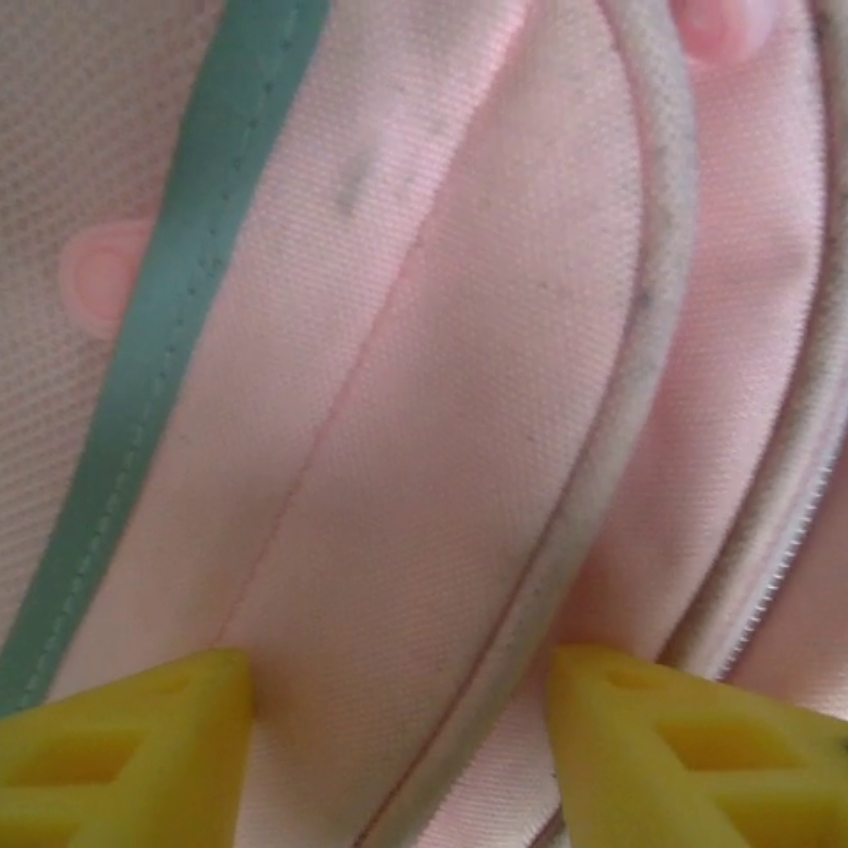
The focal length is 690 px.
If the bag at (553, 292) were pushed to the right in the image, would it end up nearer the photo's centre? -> no
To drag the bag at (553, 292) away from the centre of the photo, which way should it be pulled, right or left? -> right
